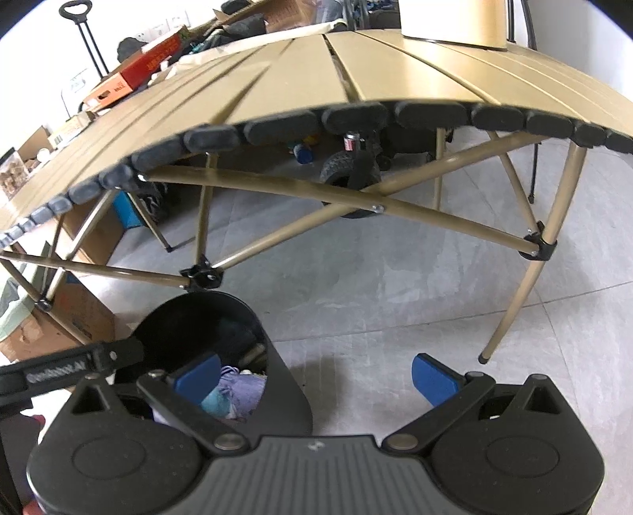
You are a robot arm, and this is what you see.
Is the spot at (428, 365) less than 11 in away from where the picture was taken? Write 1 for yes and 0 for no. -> 1
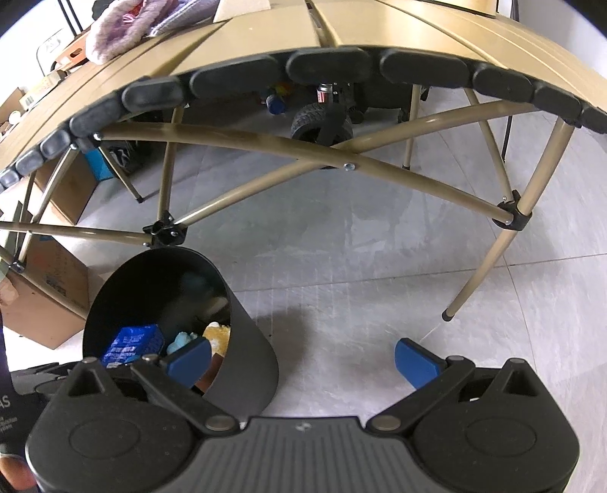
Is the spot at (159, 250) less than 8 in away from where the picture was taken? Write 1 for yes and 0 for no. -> 0
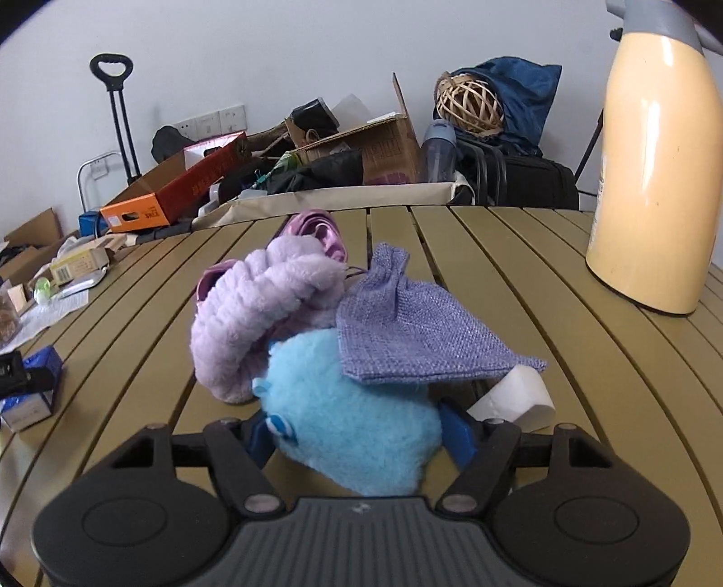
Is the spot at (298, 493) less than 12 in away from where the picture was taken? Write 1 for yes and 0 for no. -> 1
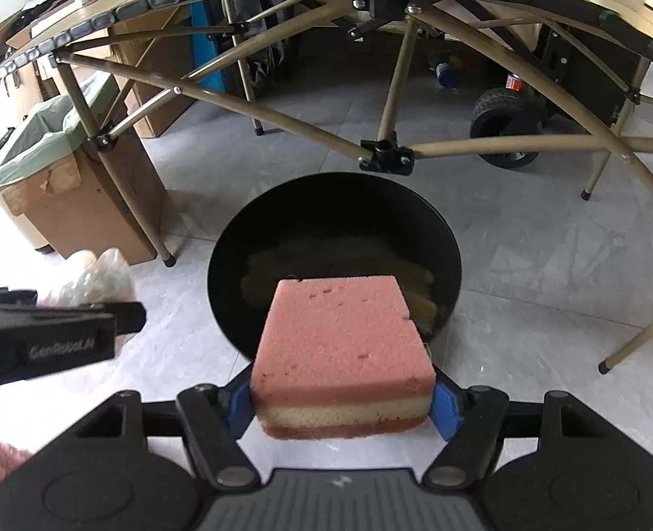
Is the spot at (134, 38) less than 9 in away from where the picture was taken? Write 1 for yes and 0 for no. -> 0
